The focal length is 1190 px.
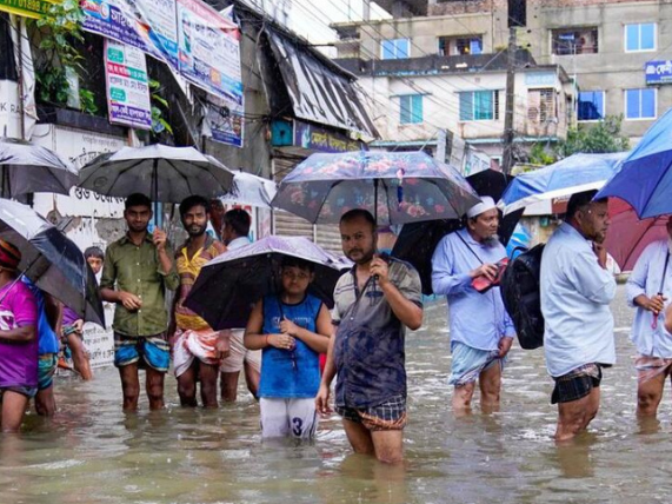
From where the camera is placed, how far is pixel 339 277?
7274 millimetres

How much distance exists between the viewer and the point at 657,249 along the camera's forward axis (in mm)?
8908

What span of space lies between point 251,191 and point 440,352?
18.1 ft

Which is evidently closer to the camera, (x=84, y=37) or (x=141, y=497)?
(x=141, y=497)

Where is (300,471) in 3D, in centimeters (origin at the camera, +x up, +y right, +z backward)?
(-127, -20, -686)

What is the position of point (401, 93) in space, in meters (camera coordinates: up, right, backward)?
(6.35, 2.64, -48.21)

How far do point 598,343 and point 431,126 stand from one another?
4118cm

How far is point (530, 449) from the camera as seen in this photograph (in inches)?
311

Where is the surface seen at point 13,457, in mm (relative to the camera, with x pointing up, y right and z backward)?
(-1294, -2034, -7440)

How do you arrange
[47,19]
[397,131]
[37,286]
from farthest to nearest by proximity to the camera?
[397,131] > [47,19] > [37,286]

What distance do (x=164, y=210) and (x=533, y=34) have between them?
152 ft

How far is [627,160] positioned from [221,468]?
3.15m

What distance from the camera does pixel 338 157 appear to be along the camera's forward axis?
7.53 meters

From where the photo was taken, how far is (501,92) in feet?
158

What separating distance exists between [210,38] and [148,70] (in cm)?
169

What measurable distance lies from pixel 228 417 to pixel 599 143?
40805 millimetres

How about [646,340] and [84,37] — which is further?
[84,37]

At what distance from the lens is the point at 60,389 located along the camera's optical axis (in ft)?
38.5

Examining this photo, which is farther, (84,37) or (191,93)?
(191,93)

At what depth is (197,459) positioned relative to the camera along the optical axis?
737 cm

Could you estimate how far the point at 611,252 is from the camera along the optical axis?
30.0ft

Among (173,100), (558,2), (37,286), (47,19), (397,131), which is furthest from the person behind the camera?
(558,2)

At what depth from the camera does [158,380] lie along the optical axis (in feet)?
31.8
